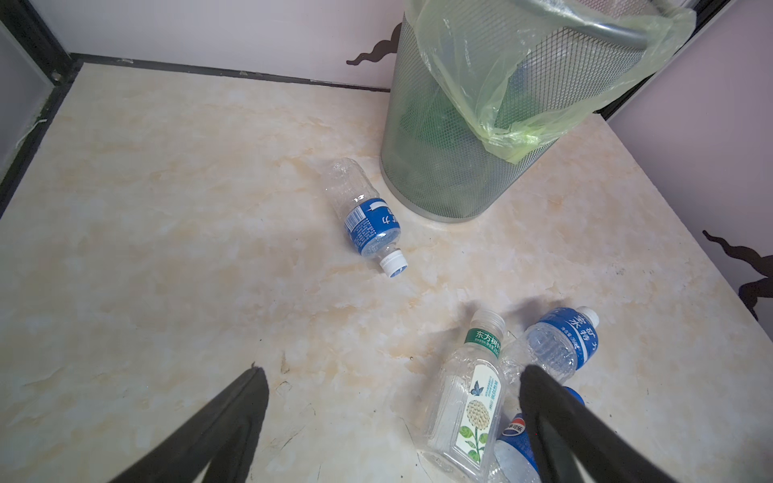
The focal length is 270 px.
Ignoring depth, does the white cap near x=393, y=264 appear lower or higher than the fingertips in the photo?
higher
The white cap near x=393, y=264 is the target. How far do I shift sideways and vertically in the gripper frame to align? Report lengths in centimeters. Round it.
right 1 centimeter and down 9 centimeters
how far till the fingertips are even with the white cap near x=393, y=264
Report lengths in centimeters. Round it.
21 centimeters
